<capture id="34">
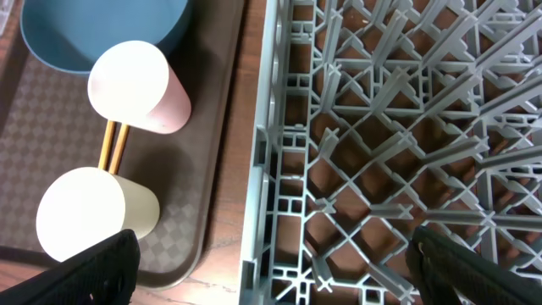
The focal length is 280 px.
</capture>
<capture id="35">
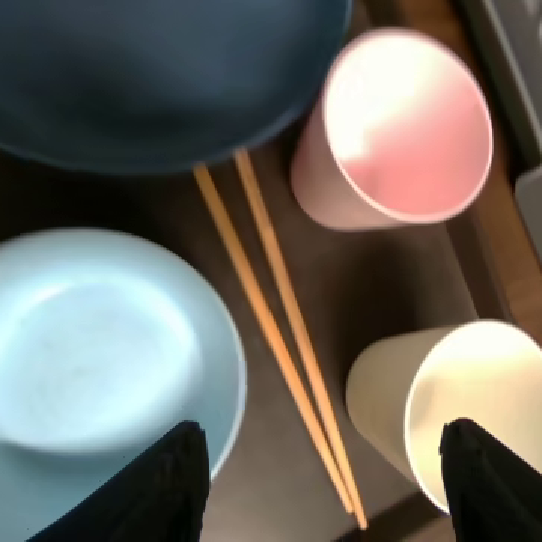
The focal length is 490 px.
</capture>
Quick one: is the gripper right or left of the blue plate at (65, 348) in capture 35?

right

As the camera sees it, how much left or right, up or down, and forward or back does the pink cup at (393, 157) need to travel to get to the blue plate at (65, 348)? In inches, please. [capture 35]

5.9 inches left / 3.7 inches down / 1.4 inches back

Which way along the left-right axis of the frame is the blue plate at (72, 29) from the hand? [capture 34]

left

